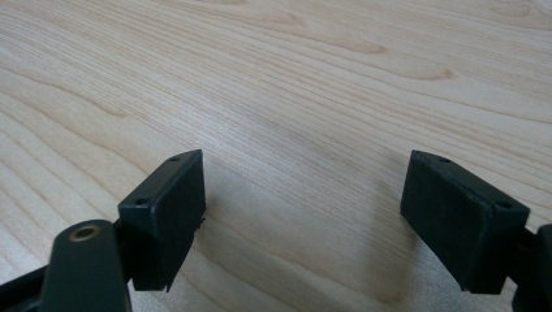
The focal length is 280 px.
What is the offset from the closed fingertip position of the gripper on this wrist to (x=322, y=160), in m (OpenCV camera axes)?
(0.010, -0.005, 0.000)

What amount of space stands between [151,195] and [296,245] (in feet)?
0.175

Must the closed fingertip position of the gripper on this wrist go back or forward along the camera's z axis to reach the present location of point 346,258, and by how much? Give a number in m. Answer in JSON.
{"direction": "back", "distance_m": 0.017}

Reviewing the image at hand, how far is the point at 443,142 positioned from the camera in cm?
11.6

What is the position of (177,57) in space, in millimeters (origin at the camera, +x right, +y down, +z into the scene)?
(-49, -49, 141)

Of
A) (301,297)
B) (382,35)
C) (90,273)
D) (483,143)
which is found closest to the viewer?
(90,273)

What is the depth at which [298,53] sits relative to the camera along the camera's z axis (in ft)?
0.462

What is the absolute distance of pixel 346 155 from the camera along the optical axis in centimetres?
11.4

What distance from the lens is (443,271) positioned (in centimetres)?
9.2

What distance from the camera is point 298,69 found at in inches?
5.36

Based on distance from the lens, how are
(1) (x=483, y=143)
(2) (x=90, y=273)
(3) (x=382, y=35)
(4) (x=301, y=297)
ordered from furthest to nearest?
(3) (x=382, y=35), (1) (x=483, y=143), (4) (x=301, y=297), (2) (x=90, y=273)

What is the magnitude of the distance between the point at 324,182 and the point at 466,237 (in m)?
0.051

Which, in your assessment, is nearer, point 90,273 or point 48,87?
point 90,273

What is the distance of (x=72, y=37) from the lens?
0.150 meters

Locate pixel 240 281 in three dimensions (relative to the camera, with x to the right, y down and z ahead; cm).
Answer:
(-1.2, 4.1, 9.2)

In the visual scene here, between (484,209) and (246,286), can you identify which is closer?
(484,209)

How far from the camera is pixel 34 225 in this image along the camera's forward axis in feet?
0.333

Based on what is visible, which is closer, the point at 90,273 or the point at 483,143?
the point at 90,273

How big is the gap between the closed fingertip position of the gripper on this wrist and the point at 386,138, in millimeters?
40

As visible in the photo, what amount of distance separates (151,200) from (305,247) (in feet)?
0.183

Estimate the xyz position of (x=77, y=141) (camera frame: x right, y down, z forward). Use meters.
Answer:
(-0.084, -0.006, 0.118)

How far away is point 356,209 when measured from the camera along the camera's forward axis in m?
0.103

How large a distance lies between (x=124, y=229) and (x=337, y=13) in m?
0.150

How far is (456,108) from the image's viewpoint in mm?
124

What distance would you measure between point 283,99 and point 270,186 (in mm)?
42

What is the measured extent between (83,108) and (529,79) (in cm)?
20.5

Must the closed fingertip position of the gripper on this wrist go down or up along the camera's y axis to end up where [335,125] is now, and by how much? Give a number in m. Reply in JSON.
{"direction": "up", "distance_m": 0.019}
